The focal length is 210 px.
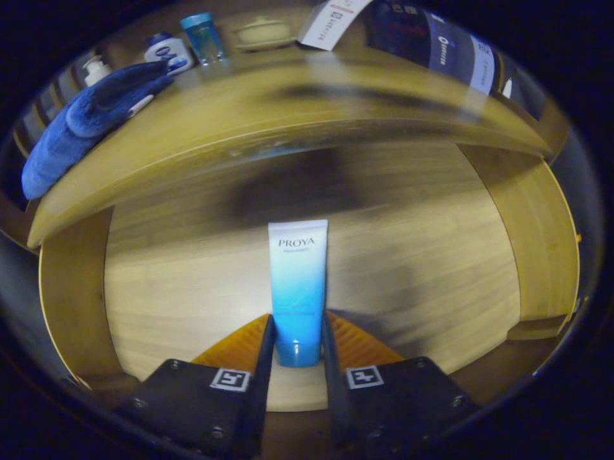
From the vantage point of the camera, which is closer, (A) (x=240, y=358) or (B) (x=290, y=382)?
(A) (x=240, y=358)

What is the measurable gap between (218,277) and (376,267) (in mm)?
132

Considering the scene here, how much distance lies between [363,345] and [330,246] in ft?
0.310

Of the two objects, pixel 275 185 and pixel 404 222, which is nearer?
pixel 404 222

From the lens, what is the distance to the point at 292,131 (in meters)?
0.073

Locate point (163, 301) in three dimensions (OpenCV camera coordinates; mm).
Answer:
(-135, 76, 152)

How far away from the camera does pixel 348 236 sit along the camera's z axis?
173 mm

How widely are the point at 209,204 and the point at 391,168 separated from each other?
19.1cm

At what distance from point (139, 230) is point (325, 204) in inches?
8.26

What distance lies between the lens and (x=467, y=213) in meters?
0.175

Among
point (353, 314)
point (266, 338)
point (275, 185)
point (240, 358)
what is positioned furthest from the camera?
point (275, 185)

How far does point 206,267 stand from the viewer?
16.5 centimetres

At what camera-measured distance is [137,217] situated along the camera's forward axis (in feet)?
0.629

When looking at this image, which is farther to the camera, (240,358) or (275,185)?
(275,185)

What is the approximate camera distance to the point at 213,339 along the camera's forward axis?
0.459 feet

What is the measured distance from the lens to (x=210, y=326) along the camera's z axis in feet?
0.474

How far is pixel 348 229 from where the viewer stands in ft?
0.574

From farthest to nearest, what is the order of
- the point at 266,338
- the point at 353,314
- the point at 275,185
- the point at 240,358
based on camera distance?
the point at 275,185, the point at 353,314, the point at 266,338, the point at 240,358

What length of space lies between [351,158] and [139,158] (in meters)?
0.192

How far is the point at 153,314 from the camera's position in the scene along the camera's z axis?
146mm

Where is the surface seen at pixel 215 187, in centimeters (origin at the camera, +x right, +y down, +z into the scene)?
(-9.5, -5.2, 20.0)

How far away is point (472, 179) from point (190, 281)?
13.41 inches

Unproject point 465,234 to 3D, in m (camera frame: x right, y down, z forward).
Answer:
(0.160, 0.003, 0.166)
